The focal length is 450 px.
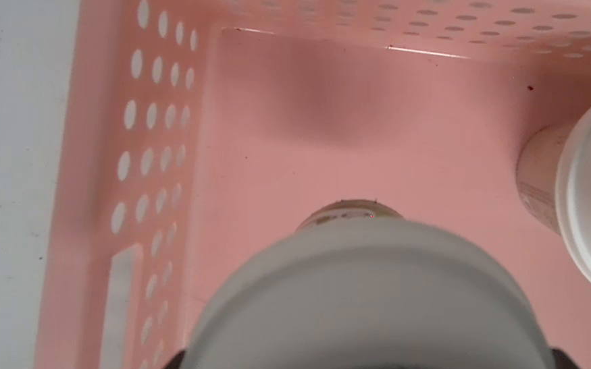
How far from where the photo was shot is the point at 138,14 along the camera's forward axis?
0.471 ft

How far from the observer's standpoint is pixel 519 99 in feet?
0.663

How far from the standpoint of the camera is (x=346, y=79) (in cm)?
20.7

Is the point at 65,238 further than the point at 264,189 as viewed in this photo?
No

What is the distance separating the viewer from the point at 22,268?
23.1cm

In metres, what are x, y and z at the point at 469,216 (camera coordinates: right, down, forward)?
(0.084, 0.014, 0.211)

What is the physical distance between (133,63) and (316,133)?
8.8cm

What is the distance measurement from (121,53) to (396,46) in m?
0.117

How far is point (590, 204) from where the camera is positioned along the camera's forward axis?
0.133 m

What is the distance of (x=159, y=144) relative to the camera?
0.175 m

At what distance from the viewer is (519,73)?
0.200 metres

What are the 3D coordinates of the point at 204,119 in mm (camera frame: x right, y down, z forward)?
(-39, -29, 213)

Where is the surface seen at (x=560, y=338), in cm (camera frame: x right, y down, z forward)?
(13.0, 7.0, 21.6)

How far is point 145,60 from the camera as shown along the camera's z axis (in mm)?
154

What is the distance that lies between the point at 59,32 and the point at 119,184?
0.105m

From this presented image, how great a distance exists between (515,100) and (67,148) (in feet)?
0.595

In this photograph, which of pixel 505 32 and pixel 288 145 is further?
pixel 288 145

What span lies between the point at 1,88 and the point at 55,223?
0.115 m

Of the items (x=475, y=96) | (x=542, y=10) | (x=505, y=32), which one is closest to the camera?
(x=542, y=10)

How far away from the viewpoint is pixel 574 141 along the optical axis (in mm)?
139

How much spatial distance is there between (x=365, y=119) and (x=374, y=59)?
0.027m

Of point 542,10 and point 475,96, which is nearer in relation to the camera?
point 542,10

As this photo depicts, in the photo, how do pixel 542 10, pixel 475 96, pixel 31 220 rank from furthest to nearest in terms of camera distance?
1. pixel 31 220
2. pixel 475 96
3. pixel 542 10
